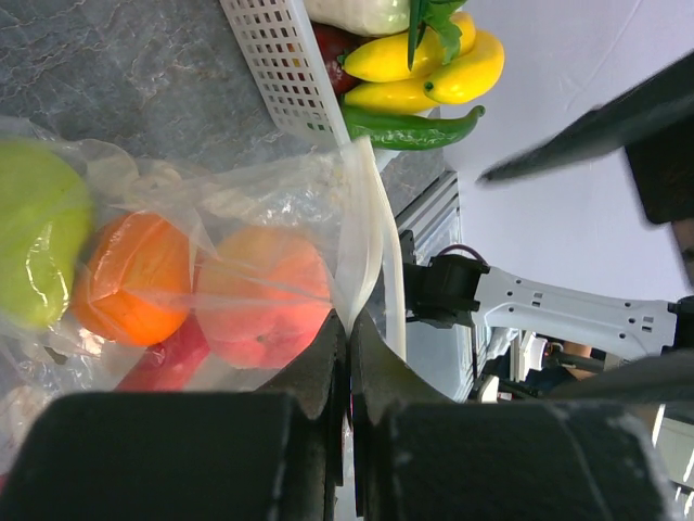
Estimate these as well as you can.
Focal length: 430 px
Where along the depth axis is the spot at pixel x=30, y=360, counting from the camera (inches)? Approx. 9.8 in
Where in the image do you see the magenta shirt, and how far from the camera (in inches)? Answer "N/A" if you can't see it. N/A
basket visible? Yes
